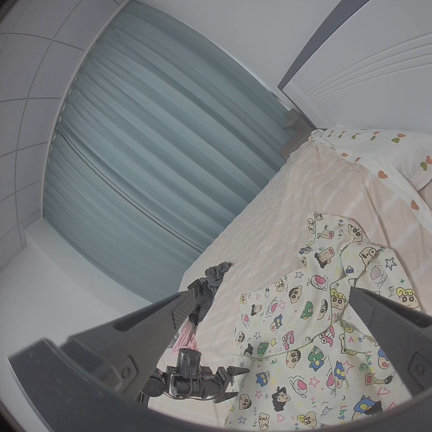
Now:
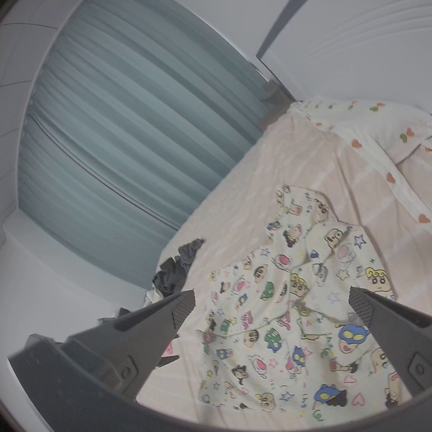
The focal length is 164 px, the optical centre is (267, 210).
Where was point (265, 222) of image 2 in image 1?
[296, 247]
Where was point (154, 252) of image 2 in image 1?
[176, 271]
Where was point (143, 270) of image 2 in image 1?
[162, 289]
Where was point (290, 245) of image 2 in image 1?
[322, 266]
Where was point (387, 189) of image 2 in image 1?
[411, 215]
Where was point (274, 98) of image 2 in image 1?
[295, 126]
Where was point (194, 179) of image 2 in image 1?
[219, 203]
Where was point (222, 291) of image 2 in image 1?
[254, 313]
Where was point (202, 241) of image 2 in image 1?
[230, 264]
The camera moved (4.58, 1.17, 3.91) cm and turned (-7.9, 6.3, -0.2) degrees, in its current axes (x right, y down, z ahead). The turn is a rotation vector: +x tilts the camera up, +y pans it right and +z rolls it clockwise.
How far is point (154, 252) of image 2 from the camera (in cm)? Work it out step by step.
Match in image 1: (176, 271)
Lens distortion: too large to triangulate
Depth ≈ 185.4 cm
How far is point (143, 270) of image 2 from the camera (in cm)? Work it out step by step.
Match in image 1: (162, 289)
Lens distortion: too large to triangulate
Depth ≈ 199.0 cm
